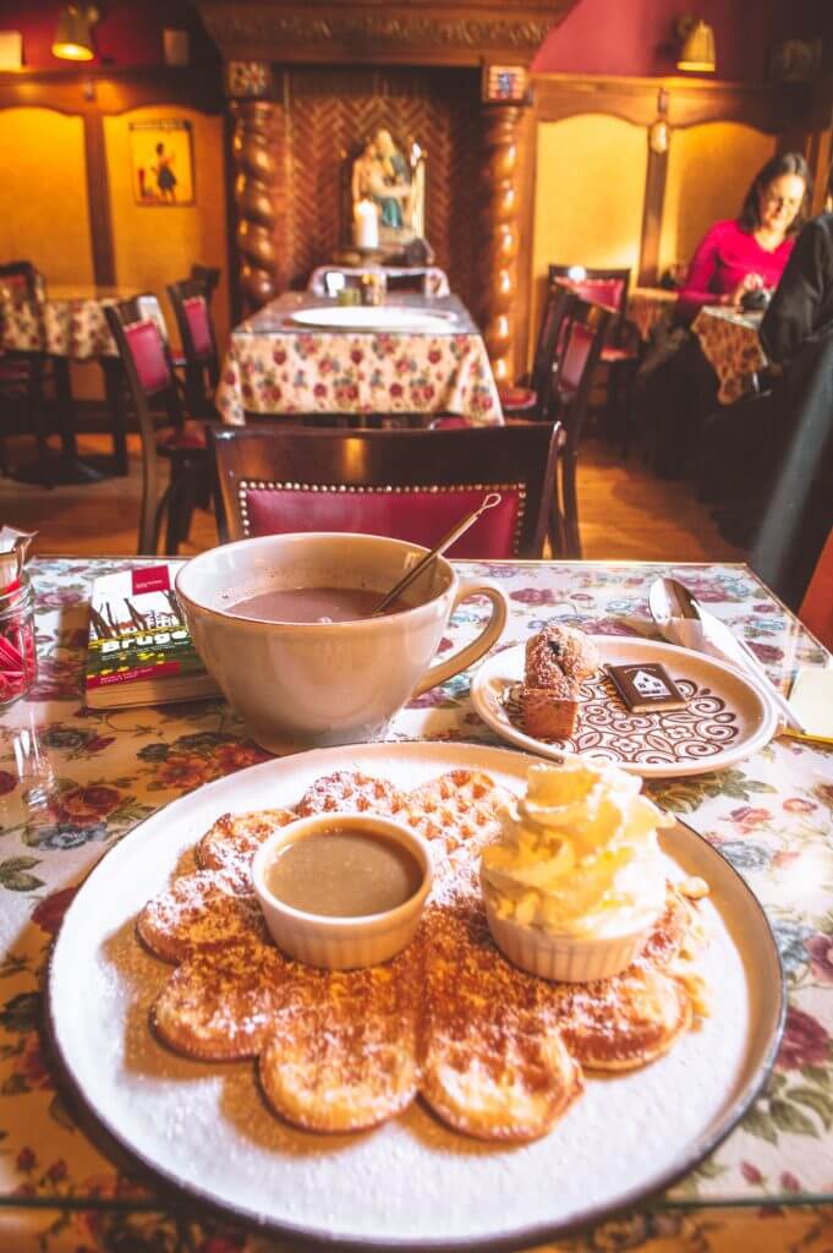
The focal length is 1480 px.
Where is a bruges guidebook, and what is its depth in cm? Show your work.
Position in the image: (142, 641)
Edges: (126, 569), (153, 702)
Apparent span = √((153 - 126)² + (702 - 569)²) = 136 px
True span ≈ 7.5 cm
Distance from the camera = focal length · true span / apparent span = 1480 · 7.5 / 136 = 81.6 cm
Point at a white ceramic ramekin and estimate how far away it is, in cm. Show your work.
Position in the image: (339, 930)
Edges: (261, 907), (429, 890)
Apparent span = √((429 - 261)² + (907 - 890)²) = 169 px
True span ≈ 6.4 cm
Distance from the camera = focal length · true span / apparent span = 1480 · 6.4 / 169 = 56.0 cm
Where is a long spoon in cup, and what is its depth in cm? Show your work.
Position in the image: (434, 553)
Edges: (368, 617), (499, 492)
Apparent span = √((499 - 368)² + (617 - 492)²) = 181 px
True span ≈ 9.1 cm
Distance from the camera = focal length · true span / apparent span = 1480 · 9.1 / 181 = 74.4 cm
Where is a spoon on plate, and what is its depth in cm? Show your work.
Position in the image: (710, 636)
Edges: (650, 585), (803, 727)
Apparent span = √((803 - 650)² + (727 - 585)²) = 209 px
True span ≈ 12.1 cm
Distance from the camera = focal length · true span / apparent span = 1480 · 12.1 / 209 = 85.7 cm
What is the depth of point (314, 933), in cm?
54.6
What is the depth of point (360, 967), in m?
0.56
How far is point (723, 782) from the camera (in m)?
0.71
